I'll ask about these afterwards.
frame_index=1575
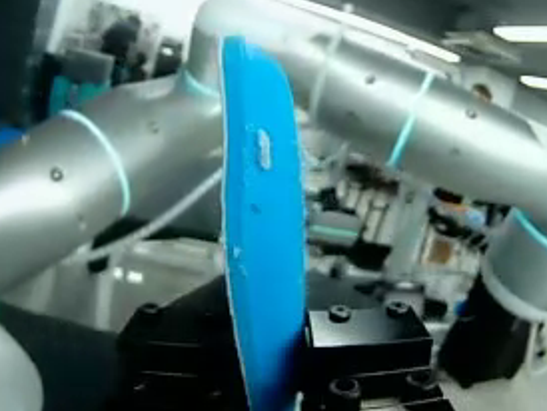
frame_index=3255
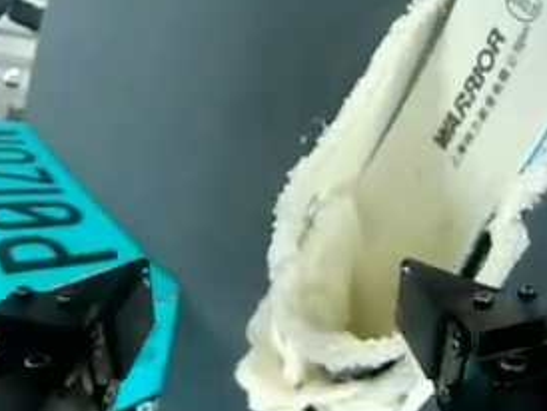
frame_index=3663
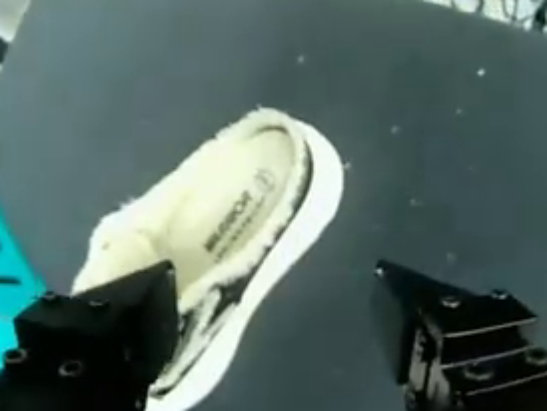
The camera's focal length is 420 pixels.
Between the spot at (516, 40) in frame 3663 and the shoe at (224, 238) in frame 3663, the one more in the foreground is the spot at (516, 40) in frame 3663.
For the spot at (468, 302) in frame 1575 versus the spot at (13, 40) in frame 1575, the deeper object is the spot at (468, 302) in frame 1575.
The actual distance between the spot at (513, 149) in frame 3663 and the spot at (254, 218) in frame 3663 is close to 0.16m.
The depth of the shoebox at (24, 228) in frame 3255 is 0.31m.
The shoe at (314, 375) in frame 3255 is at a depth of 0.16m.
